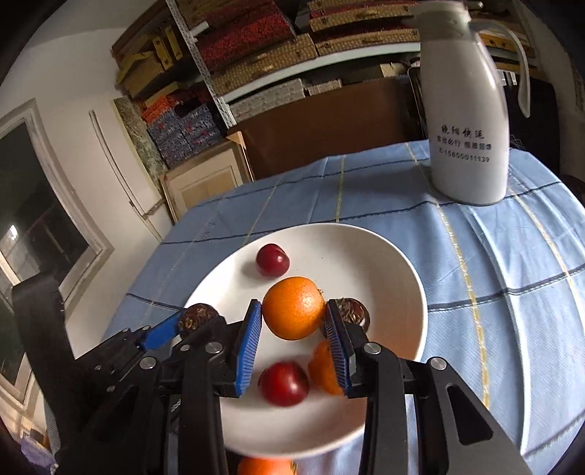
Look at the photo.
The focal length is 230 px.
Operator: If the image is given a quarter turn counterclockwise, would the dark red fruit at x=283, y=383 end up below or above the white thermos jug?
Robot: Below.
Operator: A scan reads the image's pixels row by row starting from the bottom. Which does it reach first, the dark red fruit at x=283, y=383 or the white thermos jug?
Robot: The dark red fruit.
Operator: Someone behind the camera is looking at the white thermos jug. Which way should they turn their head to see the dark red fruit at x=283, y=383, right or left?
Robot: Left.
